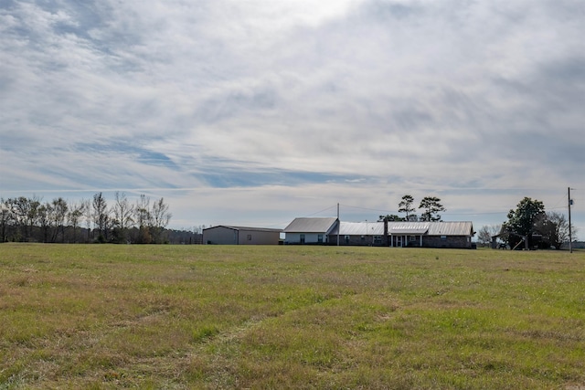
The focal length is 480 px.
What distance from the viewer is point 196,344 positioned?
8359 millimetres

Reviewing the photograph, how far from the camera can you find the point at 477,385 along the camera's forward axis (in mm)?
6332

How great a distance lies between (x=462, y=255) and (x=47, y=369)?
41247mm

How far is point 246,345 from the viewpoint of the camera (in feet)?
26.9

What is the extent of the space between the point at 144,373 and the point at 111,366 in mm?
591

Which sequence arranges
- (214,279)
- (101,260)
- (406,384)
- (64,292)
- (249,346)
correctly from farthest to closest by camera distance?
(101,260), (214,279), (64,292), (249,346), (406,384)

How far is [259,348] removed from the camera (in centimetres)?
802

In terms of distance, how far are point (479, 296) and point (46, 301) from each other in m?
11.9

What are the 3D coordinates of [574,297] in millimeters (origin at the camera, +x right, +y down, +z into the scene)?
(8502, 3087, 14453)

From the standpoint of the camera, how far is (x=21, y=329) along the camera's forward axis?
28.8ft

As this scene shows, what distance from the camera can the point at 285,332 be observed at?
9.03 m

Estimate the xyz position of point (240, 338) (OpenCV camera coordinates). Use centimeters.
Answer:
(-94, 262, 874)

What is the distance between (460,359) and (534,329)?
3.12 meters

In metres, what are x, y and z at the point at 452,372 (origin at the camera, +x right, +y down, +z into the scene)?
(2.31, 2.56, 6.91)

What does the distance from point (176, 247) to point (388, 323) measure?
38384mm

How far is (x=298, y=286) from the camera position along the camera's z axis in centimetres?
1584

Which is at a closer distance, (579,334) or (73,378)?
(73,378)

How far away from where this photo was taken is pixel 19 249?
35500 mm

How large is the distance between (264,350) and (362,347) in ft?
5.58

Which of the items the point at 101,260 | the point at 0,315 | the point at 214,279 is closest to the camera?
the point at 0,315

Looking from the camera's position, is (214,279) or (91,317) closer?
(91,317)

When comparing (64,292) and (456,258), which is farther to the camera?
(456,258)

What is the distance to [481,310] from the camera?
38.8 feet
